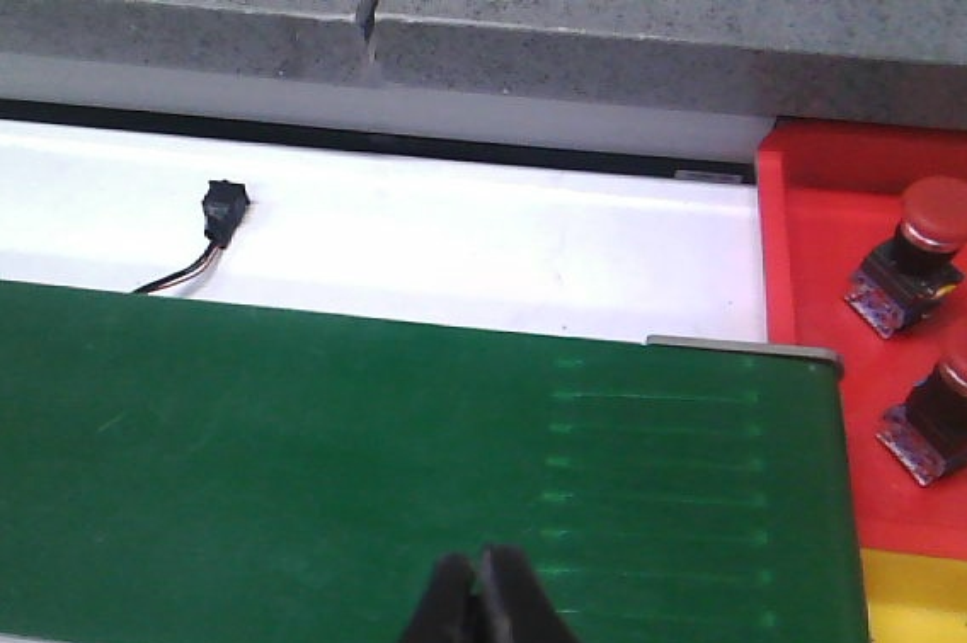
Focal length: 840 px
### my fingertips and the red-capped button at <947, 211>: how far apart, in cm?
33.8cm.

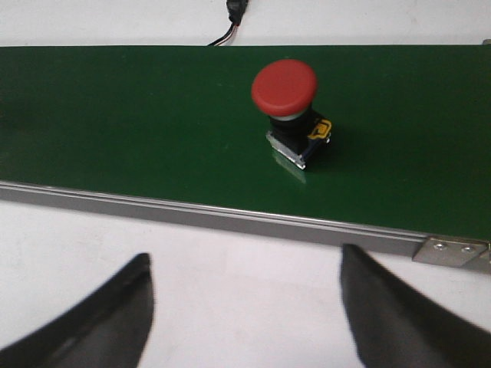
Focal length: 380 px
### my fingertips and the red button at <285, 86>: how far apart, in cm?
12.0cm.

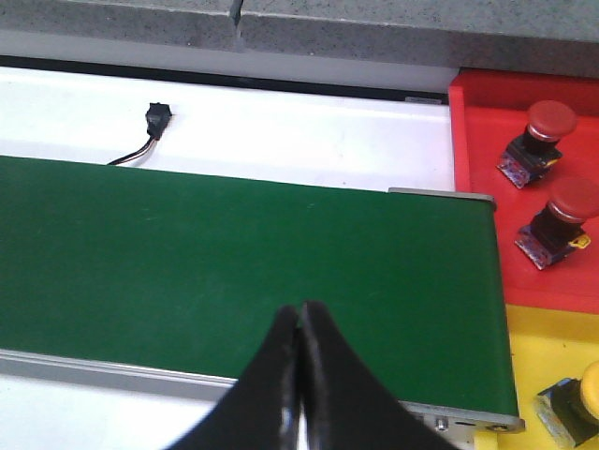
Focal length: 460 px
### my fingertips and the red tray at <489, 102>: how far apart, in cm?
43.8cm.

